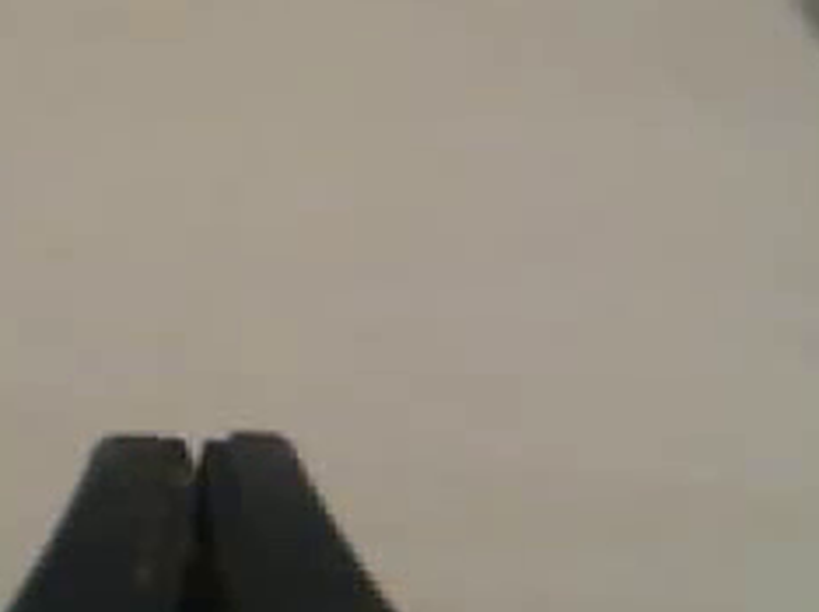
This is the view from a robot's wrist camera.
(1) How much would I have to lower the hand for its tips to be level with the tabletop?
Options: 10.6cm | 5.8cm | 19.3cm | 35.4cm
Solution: 19.3cm
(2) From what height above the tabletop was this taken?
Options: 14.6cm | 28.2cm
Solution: 28.2cm
